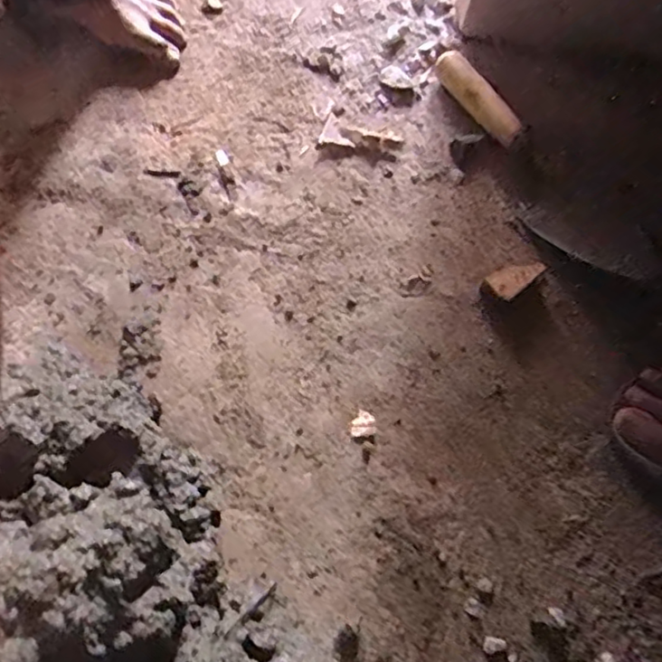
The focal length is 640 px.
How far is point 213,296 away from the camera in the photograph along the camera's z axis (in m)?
0.606

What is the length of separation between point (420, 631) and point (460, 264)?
13.05 inches

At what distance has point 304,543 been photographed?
0.536 meters

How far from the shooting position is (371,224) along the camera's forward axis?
640mm

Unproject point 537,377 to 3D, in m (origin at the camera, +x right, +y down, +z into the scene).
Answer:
(0.189, 0.043, 0.582)

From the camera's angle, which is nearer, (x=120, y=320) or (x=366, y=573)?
(x=366, y=573)

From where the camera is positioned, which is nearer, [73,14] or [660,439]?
[660,439]

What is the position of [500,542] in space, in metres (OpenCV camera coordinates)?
(0.143, 0.178, 0.539)

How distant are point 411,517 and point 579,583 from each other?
145 mm

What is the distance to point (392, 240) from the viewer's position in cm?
63.6

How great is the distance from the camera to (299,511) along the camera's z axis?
545mm

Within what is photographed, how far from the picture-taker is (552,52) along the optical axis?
2.324ft

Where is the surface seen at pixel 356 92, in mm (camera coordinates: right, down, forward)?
(28, -258, 691)

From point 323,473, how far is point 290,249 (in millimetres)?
220

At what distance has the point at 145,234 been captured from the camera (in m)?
0.625

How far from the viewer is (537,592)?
1.711 feet

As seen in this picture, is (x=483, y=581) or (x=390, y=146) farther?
(x=390, y=146)

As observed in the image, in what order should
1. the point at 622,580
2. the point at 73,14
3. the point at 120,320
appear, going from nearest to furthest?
the point at 622,580 → the point at 120,320 → the point at 73,14

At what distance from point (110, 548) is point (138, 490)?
6.4cm

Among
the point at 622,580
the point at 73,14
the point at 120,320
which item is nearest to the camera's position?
the point at 622,580

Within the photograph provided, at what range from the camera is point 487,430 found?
1.879 feet

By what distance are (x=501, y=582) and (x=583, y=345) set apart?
223 mm

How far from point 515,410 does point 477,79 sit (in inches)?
13.44
